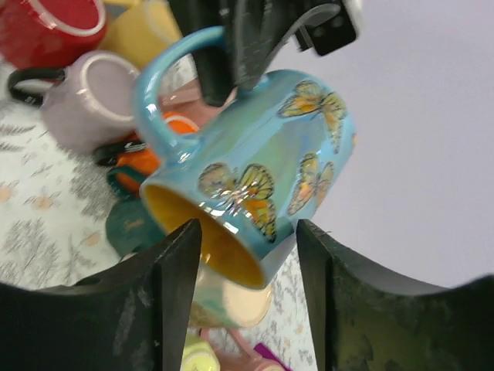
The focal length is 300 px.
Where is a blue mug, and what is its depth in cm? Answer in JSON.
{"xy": [258, 170], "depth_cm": 13.2}
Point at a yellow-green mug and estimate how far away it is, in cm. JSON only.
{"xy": [144, 30], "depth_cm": 33.3}
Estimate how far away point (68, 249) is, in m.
0.31
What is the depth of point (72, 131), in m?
0.31
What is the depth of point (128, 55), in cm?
35.4
